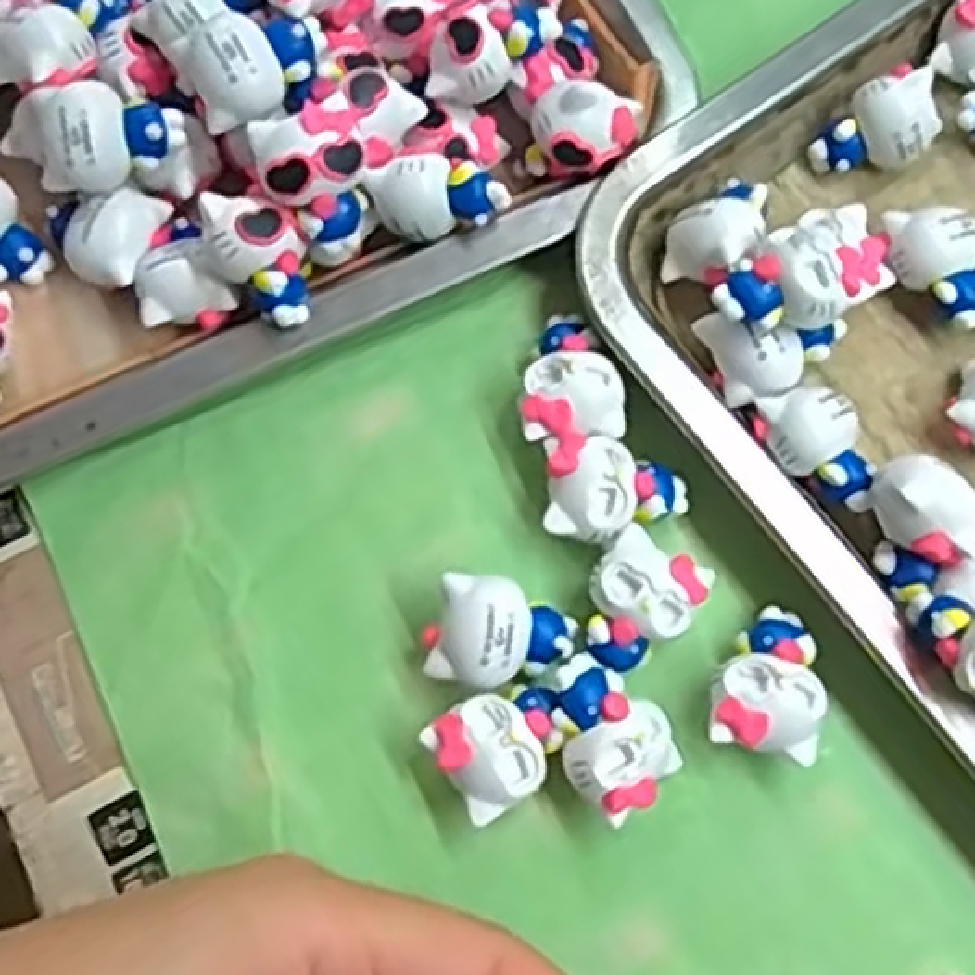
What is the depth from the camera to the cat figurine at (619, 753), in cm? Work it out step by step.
Edges: (562, 672), (678, 772)
Actual span parallel to the image plane ≈ 3.5 cm
Apparent span = √((678 - 562)² + (772 - 672)²) = 153 px
Focal length ≈ 1200 px
Depth = focal length × actual span / apparent span = 1200 × 3.5 / 153 = 27.5 cm
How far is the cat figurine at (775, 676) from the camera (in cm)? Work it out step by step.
Edges: (770, 606), (771, 758)
Actual span parallel to the image plane ≈ 3.5 cm
Apparent span = √((771 - 770)² + (758 - 606)²) = 152 px
Depth = focal length × actual span / apparent span = 1200 × 3.5 / 152 = 27.6 cm
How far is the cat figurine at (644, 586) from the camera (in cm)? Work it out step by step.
Edges: (597, 559), (697, 619)
Actual span parallel to the image plane ≈ 2.7 cm
Apparent span = √((697 - 597)² + (619 - 559)²) = 117 px
Depth = focal length × actual span / apparent span = 1200 × 2.7 / 117 = 27.7 cm
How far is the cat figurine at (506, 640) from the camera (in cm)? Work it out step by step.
Edges: (420, 638), (573, 637)
Actual span parallel to the image plane ≈ 3.6 cm
Apparent span = √((573 - 420)² + (638 - 637)²) = 153 px
Depth = focal length × actual span / apparent span = 1200 × 3.6 / 153 = 28.2 cm
